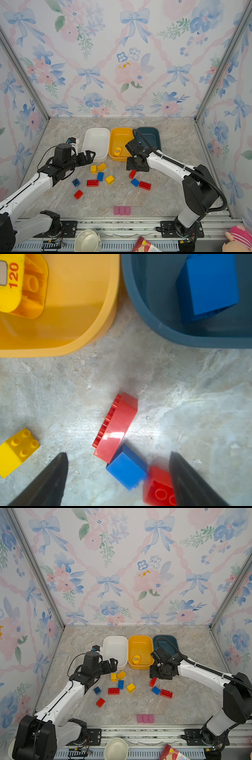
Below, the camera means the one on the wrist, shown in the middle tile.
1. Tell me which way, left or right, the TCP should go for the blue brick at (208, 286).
right
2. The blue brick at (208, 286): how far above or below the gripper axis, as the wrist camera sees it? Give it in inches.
up: 3.9
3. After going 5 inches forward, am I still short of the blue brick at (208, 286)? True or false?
false
